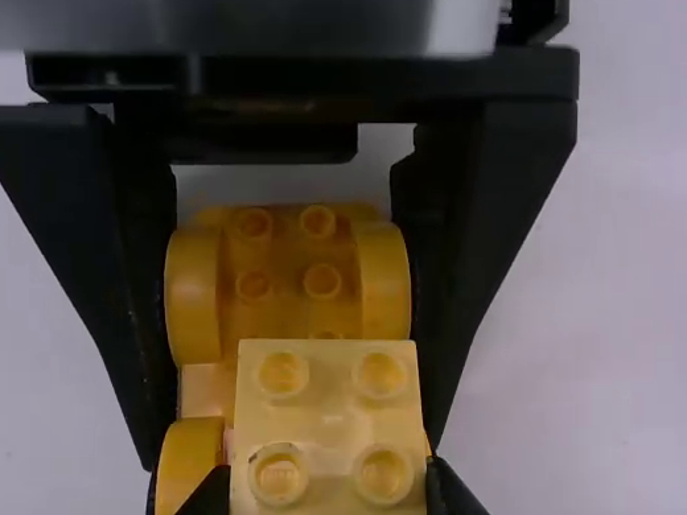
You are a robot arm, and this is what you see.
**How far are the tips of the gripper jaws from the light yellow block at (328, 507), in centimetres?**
1.1 centimetres

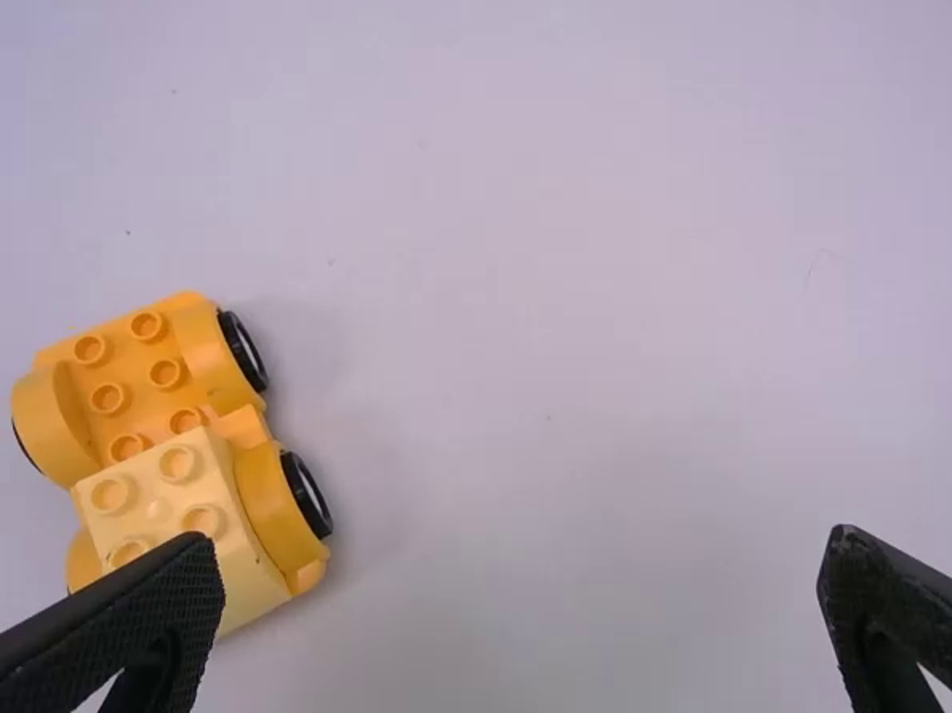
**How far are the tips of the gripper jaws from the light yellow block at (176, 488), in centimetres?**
9.9 centimetres

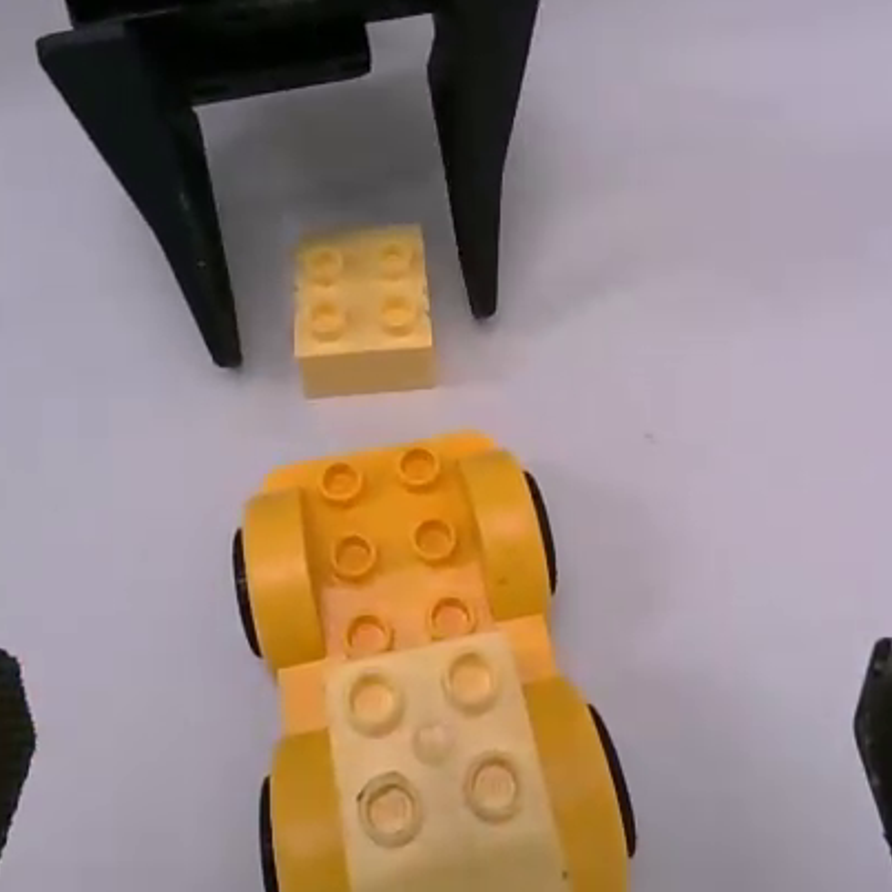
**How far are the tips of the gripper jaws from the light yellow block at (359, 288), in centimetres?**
12.5 centimetres

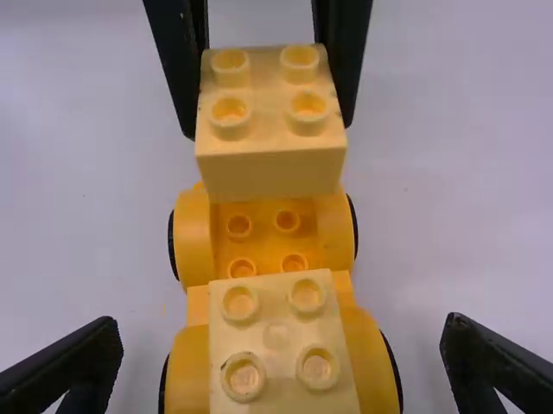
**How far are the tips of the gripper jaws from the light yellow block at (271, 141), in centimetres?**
5.5 centimetres

